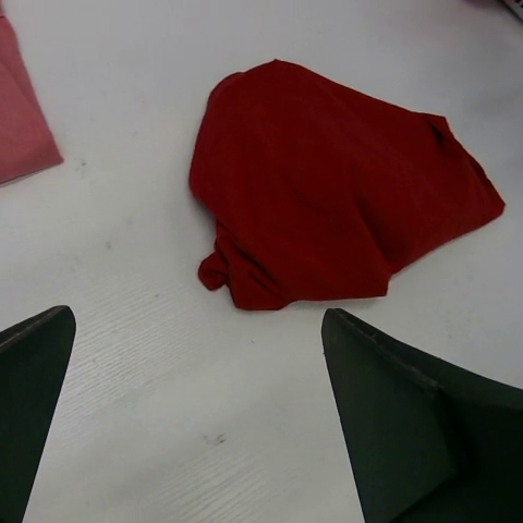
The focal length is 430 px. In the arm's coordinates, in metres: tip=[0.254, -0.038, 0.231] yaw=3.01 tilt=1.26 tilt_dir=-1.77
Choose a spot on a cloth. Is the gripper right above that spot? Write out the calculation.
Cloth: at (330, 185)
Where the gripper would land: (157, 384)
Offset right in the picture ≈ 0.134 m
Offset up in the picture ≈ 0.160 m
Picture right, in the arm's axes = (cos(yaw), sin(yaw)) = (cos(3.01), sin(3.01)) = (-0.991, 0.131)
Picture up, in the arm's axes = (-sin(yaw), cos(yaw)) = (-0.131, -0.991)
Move = offset right × picture right + offset up × picture up = 0.134 × (-0.991, 0.131) + 0.160 × (-0.131, -0.991) = (-0.154, -0.141) m
Target = tip + move = (0.254, -0.038) + (-0.154, -0.141) = (0.100, -0.179) m
Distance to move = √((-0.154)² + (-0.141)²) = 0.209 m
Lined up (within 0.02 m)? 0.209 ≥ 0.02, so no
